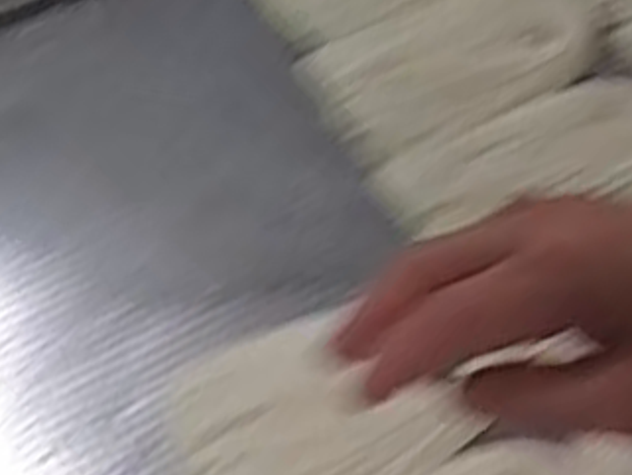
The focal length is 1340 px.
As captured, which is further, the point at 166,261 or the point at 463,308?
the point at 166,261

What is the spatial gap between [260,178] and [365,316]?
0.246 metres

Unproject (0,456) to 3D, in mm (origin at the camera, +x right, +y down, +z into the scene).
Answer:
(-136, 94, 583)

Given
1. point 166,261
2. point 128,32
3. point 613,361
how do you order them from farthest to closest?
1. point 128,32
2. point 166,261
3. point 613,361

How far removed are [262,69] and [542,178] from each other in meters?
0.162

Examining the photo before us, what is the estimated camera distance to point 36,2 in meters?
0.738

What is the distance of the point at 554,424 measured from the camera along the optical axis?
1.329ft

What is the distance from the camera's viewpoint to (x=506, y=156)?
0.646 m

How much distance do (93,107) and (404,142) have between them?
0.178 m

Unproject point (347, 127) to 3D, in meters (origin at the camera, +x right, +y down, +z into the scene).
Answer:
(0.016, -0.055, 0.662)

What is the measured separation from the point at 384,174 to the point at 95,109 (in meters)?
0.173

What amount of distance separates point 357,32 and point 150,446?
0.244 m

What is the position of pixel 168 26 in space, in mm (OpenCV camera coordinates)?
(-80, -115, 729)

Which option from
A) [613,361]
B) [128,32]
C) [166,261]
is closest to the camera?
[613,361]

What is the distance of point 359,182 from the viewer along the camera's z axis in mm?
640

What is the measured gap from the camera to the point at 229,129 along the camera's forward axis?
0.699m

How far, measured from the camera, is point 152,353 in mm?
602

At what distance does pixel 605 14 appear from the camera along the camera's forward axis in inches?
27.94

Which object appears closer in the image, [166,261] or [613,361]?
[613,361]

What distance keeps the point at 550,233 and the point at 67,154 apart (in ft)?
1.263

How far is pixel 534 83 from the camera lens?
67.1 cm

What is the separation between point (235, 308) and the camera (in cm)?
60.8
